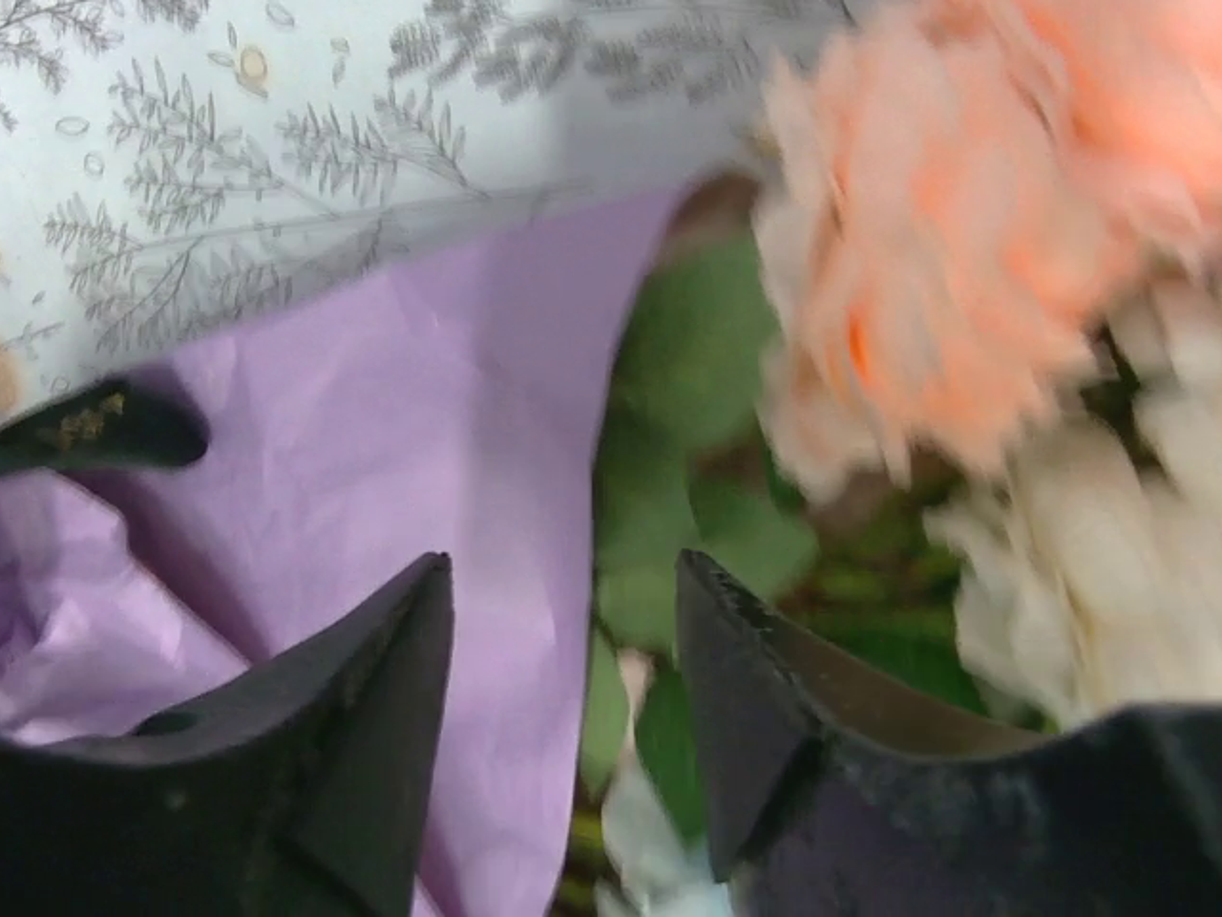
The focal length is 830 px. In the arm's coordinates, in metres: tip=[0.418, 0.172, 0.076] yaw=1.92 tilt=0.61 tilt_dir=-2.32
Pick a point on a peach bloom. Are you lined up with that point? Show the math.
Peach bloom: pixel (972, 249)
Spot straight below the gripper: (603, 513)
Offset right in the image ~ 0.060 m
Offset up in the image ~ 0.057 m
Image right, in the arm's axes = (cos(yaw), sin(yaw)) = (cos(1.92), sin(1.92)) = (-0.342, 0.940)
Image up, in the arm's axes = (-sin(yaw), cos(yaw)) = (-0.940, -0.342)
Move = offset right * image right + offset up * image up = 0.060 * (-0.342, 0.940) + 0.057 * (-0.940, -0.342) = (-0.074, 0.037) m
Goal = tip + move = (0.418, 0.172) + (-0.074, 0.037) = (0.344, 0.209) m
Length of the move = sqrt((-0.074)**2 + 0.037**2) = 0.083 m
Lined up (within 0.02 m)? 0.083 >= 0.02, so no
